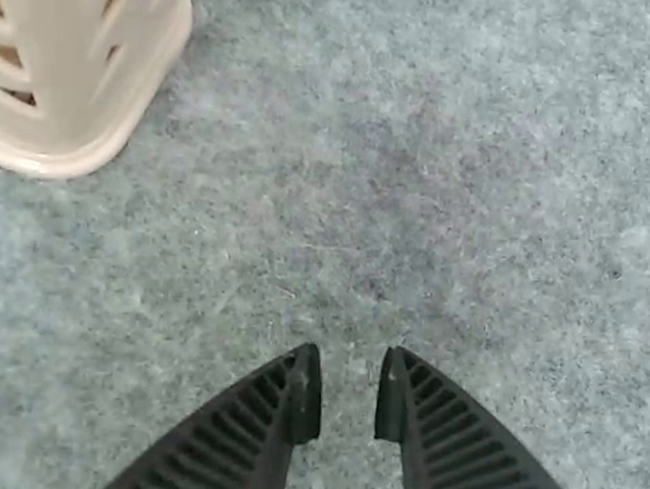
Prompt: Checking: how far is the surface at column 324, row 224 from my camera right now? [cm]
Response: ~17.2 cm.

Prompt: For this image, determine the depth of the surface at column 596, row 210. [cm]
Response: ~19.9 cm.

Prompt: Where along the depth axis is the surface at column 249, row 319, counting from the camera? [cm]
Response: ~15.9 cm.

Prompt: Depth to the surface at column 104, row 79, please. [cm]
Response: ~14.0 cm.

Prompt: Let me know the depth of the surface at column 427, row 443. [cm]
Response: ~10.0 cm.

